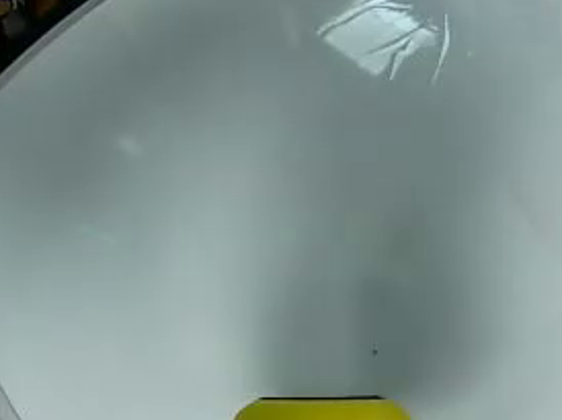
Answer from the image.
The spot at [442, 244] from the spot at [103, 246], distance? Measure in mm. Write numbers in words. one hundred sixty-three millimetres
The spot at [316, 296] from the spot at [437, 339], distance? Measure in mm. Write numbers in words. fifty-seven millimetres
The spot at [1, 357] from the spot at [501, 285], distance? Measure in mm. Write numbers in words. two hundred sixty millimetres
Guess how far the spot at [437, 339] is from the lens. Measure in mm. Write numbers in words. one hundred seventy-three millimetres
